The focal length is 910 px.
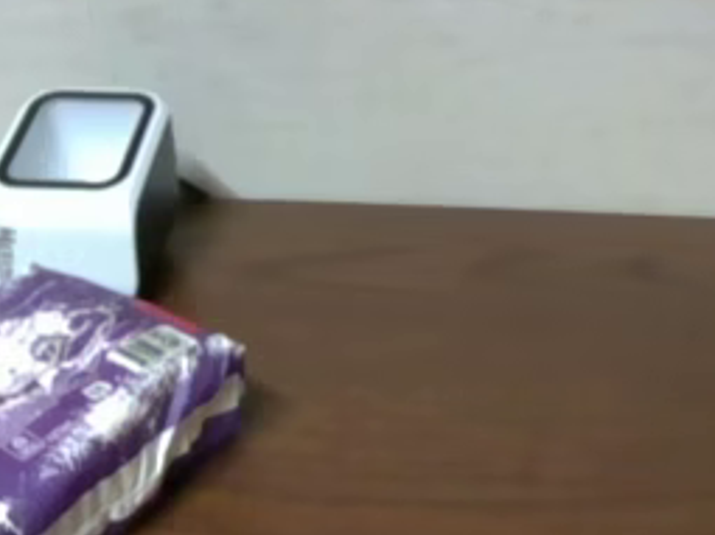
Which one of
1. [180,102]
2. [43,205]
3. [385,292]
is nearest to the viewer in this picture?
[43,205]

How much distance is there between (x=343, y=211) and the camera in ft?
2.007

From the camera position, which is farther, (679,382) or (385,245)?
(385,245)

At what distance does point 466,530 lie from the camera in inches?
13.23

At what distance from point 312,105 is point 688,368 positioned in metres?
0.293

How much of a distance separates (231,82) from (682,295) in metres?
0.308

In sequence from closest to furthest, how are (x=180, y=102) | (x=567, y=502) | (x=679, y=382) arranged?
(x=567, y=502) → (x=679, y=382) → (x=180, y=102)

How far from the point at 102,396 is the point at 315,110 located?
0.315 m

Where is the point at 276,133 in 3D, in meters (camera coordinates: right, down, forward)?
(-0.051, -0.086, 0.608)

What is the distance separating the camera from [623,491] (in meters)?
0.352

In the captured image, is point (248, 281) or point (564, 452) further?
point (248, 281)

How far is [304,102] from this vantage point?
1.955 feet

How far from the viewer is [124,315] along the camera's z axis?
0.366 m

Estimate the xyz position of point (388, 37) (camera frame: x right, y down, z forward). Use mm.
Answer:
(21, -140, 571)

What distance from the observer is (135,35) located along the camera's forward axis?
591mm

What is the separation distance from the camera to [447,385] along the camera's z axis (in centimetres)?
42.5

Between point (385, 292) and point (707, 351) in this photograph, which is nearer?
point (707, 351)

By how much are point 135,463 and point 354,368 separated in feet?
0.457

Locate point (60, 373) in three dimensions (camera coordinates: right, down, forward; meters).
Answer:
(-0.105, 0.039, 0.333)

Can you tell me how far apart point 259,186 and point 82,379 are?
12.27 inches

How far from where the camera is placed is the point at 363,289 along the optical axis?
513 millimetres

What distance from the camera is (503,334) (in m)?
0.464

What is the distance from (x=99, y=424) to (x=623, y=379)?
0.789 ft
